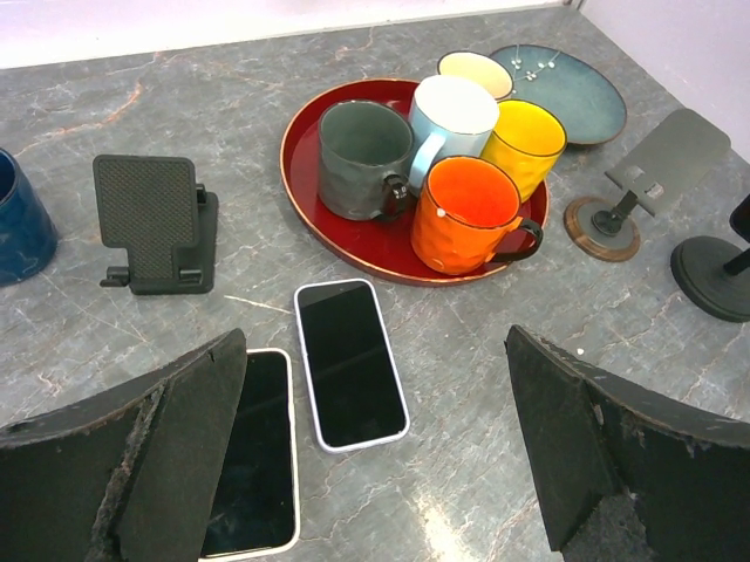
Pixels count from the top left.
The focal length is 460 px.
1. Need to know: does aligning with the orange cup seen at (470, 199) require a leftward move of the jaws? Write 1 for yes and 0 for no.
0
2. Tell me which is closer to the gripper: the black phone stand seen at (159, 216) or the blue cup seen at (27, 228).
The black phone stand
3. Tell the distance of the fingers tips to the red tray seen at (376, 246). Roughly is fine.
0.32 m
4. Would the gripper still be short of the orange cup seen at (470, 199) after advancing 0.4 m in the direction it points? Write 1 for yes and 0 for no.
0
